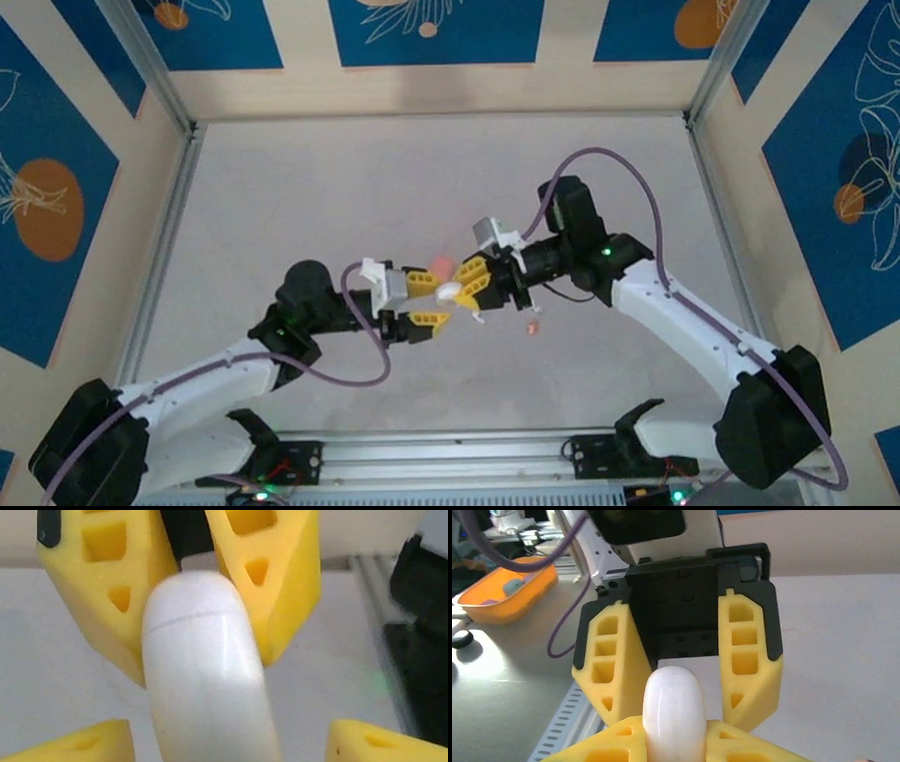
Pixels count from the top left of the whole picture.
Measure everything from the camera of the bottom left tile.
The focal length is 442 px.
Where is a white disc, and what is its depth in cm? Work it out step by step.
Position in the image: (201, 670)
Edges: (151, 710), (265, 686)
Size in pixels = √((265 - 151)² + (710 - 686)²) = 116 px
Physical size ≈ 1.9 cm
Distance = focal length × physical size / size in pixels = 442 × 1.9 / 116 = 7.2 cm
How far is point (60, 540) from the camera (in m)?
0.10
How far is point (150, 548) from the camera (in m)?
0.10
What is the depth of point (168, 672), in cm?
7.0
